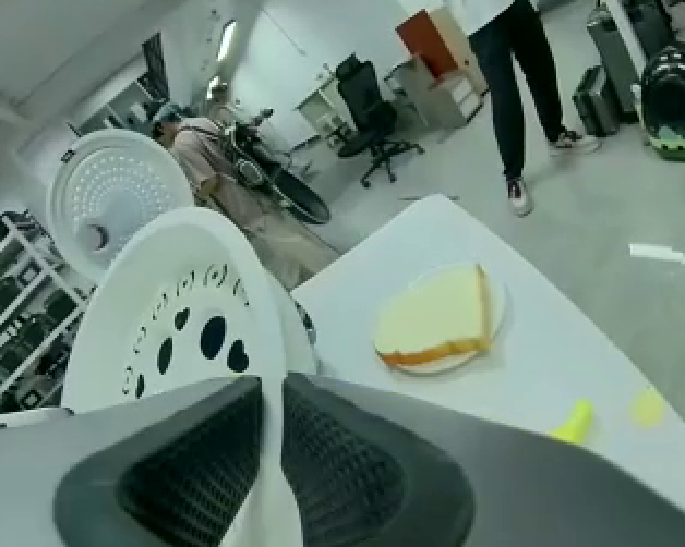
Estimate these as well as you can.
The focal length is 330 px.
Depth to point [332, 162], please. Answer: 13.3ft.
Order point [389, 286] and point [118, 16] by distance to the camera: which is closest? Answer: Point [389, 286].
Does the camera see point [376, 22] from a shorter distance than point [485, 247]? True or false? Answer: False.
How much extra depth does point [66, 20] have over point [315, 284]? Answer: 2.9ft.
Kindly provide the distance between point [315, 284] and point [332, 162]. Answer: 12.0ft.
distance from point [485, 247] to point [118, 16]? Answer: 12.0ft.
